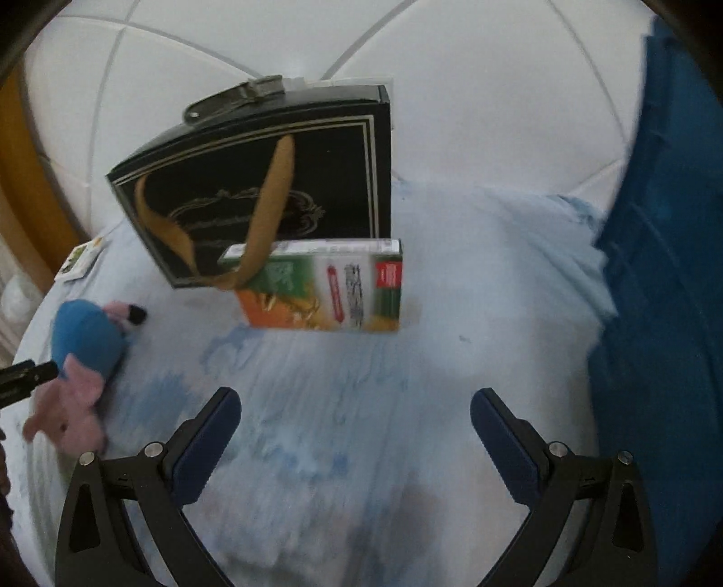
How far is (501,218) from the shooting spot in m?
0.340

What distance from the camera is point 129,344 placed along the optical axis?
25.8 centimetres

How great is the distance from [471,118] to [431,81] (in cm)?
8.3

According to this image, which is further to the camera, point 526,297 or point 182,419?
point 526,297

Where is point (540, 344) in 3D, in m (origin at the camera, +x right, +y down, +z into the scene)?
(0.175, 0.034, 0.221)

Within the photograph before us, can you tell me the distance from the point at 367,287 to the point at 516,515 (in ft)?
0.701

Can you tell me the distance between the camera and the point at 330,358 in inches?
9.22

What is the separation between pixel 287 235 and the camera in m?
0.232

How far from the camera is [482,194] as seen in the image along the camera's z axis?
381mm

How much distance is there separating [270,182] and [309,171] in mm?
32

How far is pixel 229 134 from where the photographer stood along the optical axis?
15.9cm

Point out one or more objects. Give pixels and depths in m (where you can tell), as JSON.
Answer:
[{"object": "pale blue tablecloth", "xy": [343, 374], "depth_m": 0.224}, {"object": "blue bin", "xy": [664, 271]}, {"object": "black gift bag", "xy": [271, 181], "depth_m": 0.169}]

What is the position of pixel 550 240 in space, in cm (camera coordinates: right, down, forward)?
(26.7, -9.2, 30.7)

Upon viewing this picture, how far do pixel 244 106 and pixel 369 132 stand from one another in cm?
11.8

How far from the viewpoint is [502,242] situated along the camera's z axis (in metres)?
0.309

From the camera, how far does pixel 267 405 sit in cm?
21.1

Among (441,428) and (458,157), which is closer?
(441,428)

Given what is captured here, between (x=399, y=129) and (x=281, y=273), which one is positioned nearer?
(x=281, y=273)
